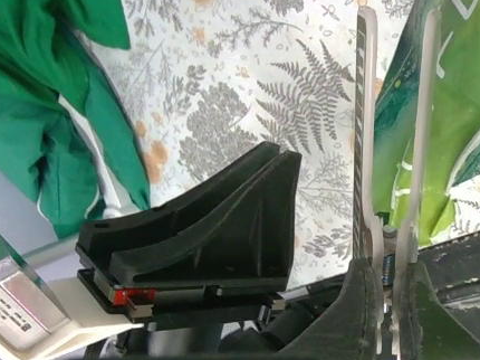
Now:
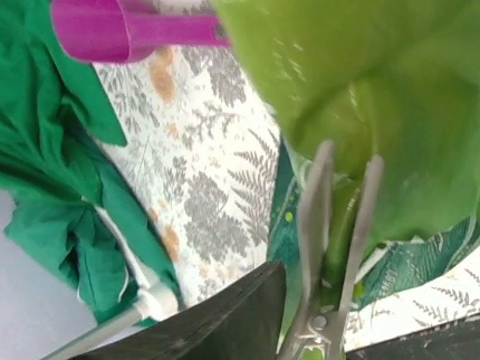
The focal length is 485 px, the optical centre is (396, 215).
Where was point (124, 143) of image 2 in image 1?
[126, 47]
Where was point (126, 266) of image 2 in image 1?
[98, 182]
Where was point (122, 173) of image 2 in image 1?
[111, 81]
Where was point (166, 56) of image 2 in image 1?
out of view
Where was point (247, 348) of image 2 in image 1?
on the gripper
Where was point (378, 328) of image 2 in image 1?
hidden
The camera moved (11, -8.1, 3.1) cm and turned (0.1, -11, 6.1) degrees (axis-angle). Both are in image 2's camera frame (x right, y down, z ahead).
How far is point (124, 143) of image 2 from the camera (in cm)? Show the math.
Match in image 1: (126, 47)
Lens distortion: small
Corrected for the turn = (126, 47) rotated by (-0.1, 11, -6.1) degrees = (223, 84)
Shift in x = 223 - 124 = 99 px
Pixels from centre = 223 - 396 = -173 px
Depth = (focal length * move right - pixels from centre * move ahead) / shift = (485 * 11 - (-173) * 3.1) / 99 = (5335 - (-536.3)) / 99 = 5871.3 / 99 = 59.3 cm
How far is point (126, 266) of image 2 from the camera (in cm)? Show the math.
Match in image 1: (98, 182)
Lens distortion: small
Corrected for the turn = (98, 182) rotated by (-0.1, 11, -6.1) degrees = (212, 210)
Shift in x = 212 - 126 = 86 px
Pixels from centre = 212 - 396 = -184 px
Depth = (focal length * move right - pixels from centre * move ahead) / shift = (485 * 11 - (-184) * 3.1) / 86 = (5335 - (-570.4)) / 86 = 5905.4 / 86 = 68.7 cm
